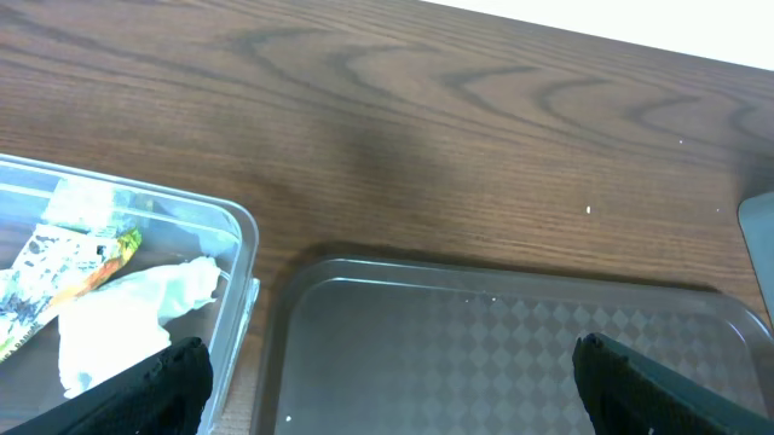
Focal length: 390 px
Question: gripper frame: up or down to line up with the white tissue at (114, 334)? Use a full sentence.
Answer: In the gripper's frame, pointing straight at the white tissue at (114, 334) requires the gripper to move down.

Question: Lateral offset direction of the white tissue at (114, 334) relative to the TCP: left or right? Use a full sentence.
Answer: For alignment with the white tissue at (114, 334), the direction of travel is left.

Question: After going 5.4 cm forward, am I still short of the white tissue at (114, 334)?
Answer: Yes

